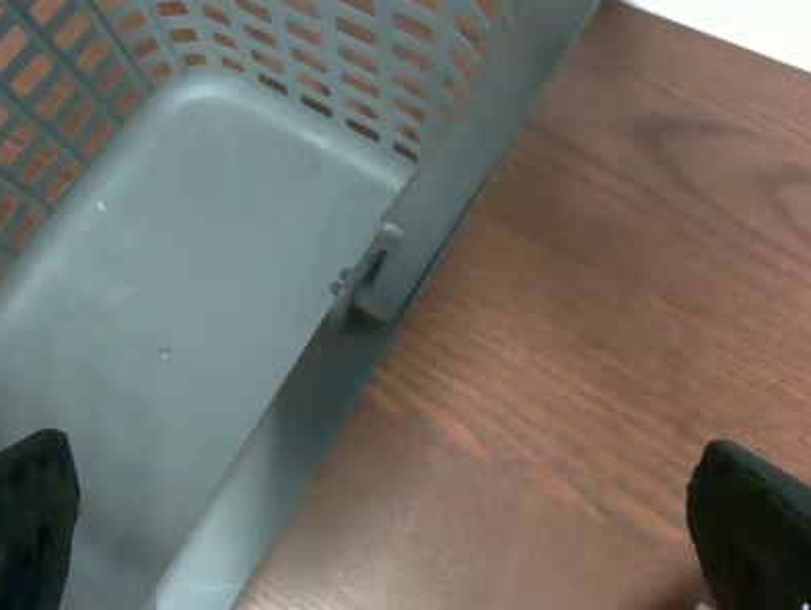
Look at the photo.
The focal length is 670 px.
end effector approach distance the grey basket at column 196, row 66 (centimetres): 39
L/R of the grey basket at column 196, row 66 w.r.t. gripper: left
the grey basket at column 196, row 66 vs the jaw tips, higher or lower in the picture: higher
